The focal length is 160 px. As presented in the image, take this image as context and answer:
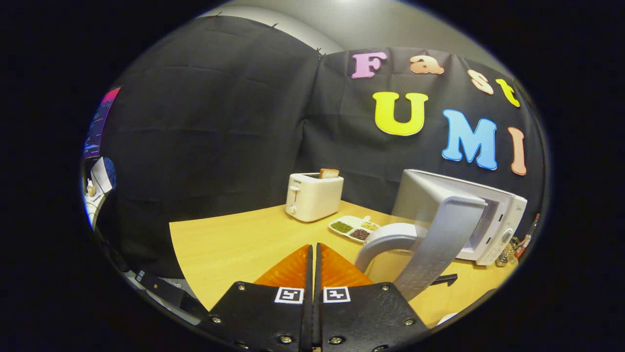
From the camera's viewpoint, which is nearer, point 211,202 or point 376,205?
point 211,202

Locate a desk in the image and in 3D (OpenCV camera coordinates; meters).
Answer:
[234,244], at (-0.208, 0.178, 0.332)

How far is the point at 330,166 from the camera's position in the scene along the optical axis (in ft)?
3.076

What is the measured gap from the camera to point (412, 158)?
678mm

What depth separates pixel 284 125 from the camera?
89.4cm

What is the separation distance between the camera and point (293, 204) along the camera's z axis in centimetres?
53.0

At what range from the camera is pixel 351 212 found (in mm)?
674

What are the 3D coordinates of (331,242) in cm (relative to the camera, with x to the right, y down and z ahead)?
(3.8, 19.2, 41.7)

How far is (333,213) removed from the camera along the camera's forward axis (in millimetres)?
641

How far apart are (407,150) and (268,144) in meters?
0.740

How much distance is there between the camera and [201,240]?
0.303m

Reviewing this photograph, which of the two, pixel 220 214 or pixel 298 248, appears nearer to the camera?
pixel 298 248

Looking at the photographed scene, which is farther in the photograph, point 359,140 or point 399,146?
point 359,140

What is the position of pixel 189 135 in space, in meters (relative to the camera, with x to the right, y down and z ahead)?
(-0.562, -0.234, 0.506)

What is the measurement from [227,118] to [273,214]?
22.22 inches

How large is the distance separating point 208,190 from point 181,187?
0.487 ft

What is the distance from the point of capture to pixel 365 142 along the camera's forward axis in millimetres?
813

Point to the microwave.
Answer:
[488,220]

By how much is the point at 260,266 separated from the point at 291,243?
128 mm
